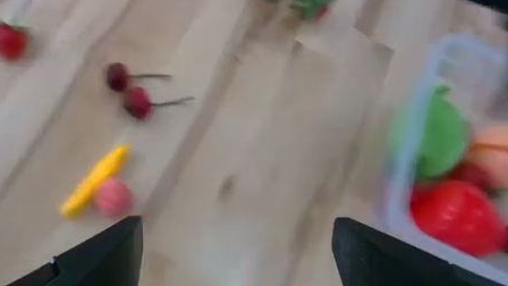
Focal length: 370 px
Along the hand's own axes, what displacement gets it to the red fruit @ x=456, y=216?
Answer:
6.3in right, 2.3in down, 4.9in forward
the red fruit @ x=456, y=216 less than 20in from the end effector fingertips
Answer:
yes
